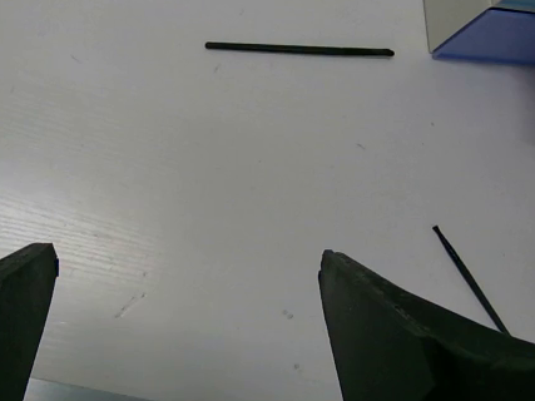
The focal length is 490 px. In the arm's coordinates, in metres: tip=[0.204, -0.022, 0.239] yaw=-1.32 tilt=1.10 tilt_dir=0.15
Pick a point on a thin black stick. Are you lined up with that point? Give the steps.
Thin black stick: at (445, 242)
Where the gripper would land if lowered straight down: (136, 288)
Gap right in the image ≈ 0.266 m
Gap up in the image ≈ 0.042 m
Image right, in the arm's axes = (cos(yaw), sin(yaw)) = (cos(-1.32), sin(-1.32)) = (0.248, -0.969)
Image up, in the arm's axes = (-sin(yaw), cos(yaw)) = (0.969, 0.248)
Move = gap right × image right + gap up × image up = 0.266 × (0.248, -0.969) + 0.042 × (0.969, 0.248) = (0.107, -0.247) m
New position = tip + move = (0.204, -0.022) + (0.107, -0.247) = (0.311, -0.269) m
Distance to move = √(0.107² + (-0.247)²) = 0.269 m
Lined up (within 0.02 m)? 0.269 ≥ 0.02, so no
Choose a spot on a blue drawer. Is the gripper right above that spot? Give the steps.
Blue drawer: at (503, 36)
Where the gripper would land if lowered straight down: (136, 288)
Gap right in the image ≈ 0.310 m
Gap up in the image ≈ 0.220 m
Image right, in the arm's axes = (cos(yaw), sin(yaw)) = (cos(-1.32), sin(-1.32)) = (0.248, -0.969)
Image up, in the arm's axes = (-sin(yaw), cos(yaw)) = (0.969, 0.248)
Move = gap right × image right + gap up × image up = 0.310 × (0.248, -0.969) + 0.220 × (0.969, 0.248) = (0.290, -0.246) m
New position = tip + move = (0.204, -0.022) + (0.290, -0.246) = (0.494, -0.268) m
Distance to move = √(0.290² + (-0.246)²) = 0.380 m
Lined up (within 0.02 m)? 0.380 ≥ 0.02, so no
